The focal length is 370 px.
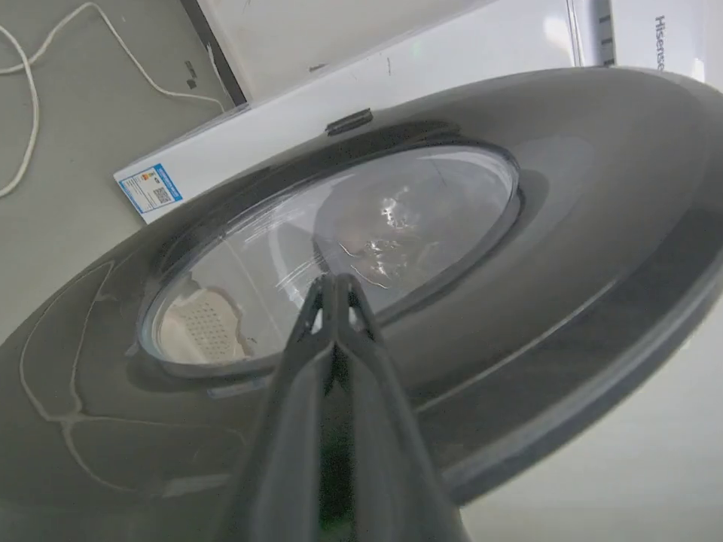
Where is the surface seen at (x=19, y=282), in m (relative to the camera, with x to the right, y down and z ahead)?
(-0.485, 0.017, 0.481)

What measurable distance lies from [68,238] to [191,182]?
0.214 m

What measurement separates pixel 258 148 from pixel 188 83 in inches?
19.69

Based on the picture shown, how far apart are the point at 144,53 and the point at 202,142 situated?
0.399 metres

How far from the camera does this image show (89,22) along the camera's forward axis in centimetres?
63.4

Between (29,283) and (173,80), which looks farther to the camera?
(173,80)

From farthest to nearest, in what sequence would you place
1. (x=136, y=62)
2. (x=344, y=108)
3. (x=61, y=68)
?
(x=136, y=62) > (x=61, y=68) > (x=344, y=108)

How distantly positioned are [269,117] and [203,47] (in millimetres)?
619

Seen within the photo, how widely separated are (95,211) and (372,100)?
19.74 inches

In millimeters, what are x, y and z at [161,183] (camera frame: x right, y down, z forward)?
(-341, -149, 601)

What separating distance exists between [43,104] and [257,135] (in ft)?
1.214

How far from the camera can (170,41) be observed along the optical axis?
815 mm

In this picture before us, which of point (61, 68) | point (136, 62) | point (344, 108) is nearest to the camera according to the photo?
point (344, 108)

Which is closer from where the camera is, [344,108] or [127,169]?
[344,108]

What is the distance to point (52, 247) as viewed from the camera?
52.7 centimetres

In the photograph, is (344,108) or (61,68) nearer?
(344,108)

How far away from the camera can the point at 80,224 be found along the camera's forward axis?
571mm

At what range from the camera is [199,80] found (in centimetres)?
88.6

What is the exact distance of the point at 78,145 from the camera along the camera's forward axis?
58.6cm

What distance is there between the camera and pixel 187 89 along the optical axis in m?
0.841

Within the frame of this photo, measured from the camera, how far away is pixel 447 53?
0.454 m

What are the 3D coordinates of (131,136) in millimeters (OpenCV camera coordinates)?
(-452, -264, 683)

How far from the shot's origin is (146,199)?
626mm
